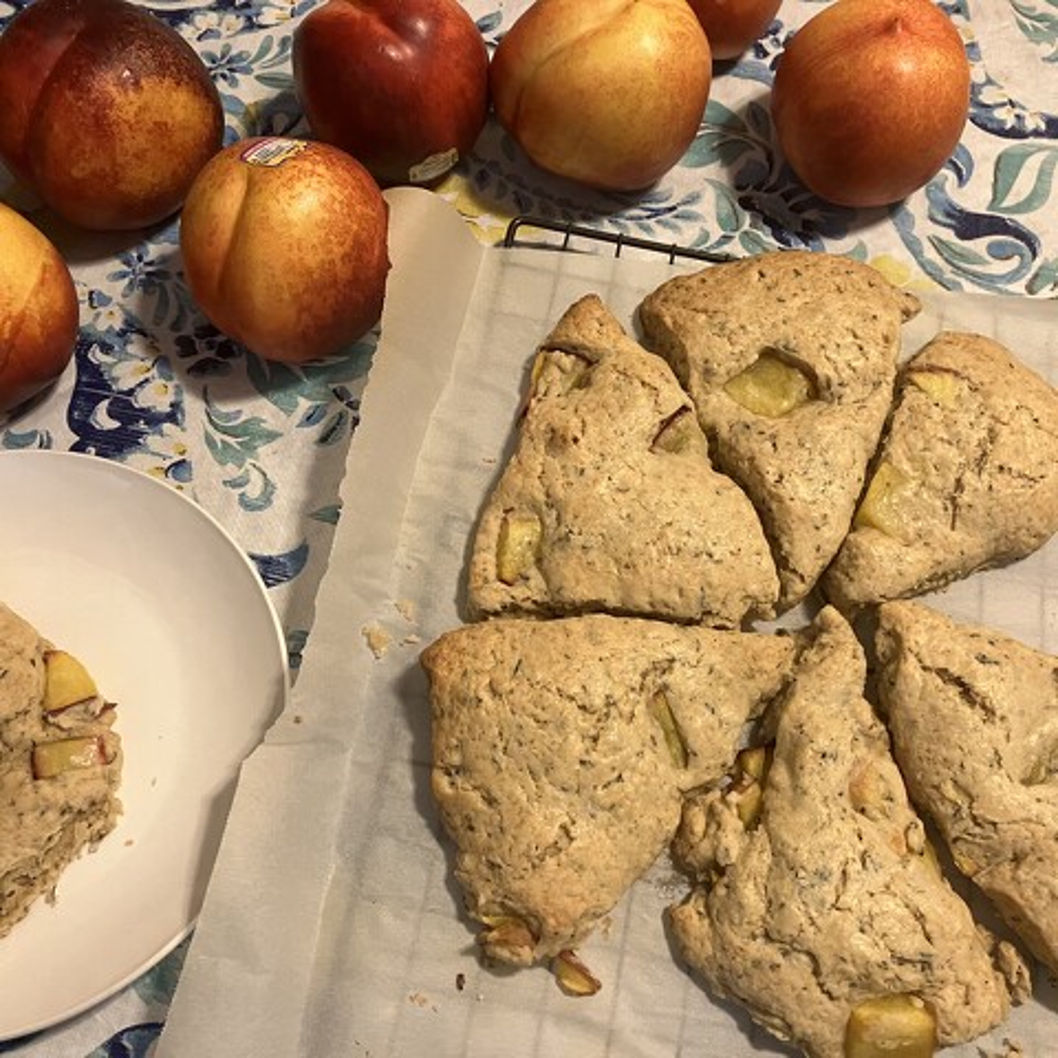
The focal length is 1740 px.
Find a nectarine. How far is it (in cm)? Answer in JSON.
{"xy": [287, 247], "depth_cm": 53.8}
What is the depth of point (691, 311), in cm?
54.7
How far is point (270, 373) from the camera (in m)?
0.588
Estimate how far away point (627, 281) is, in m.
0.575
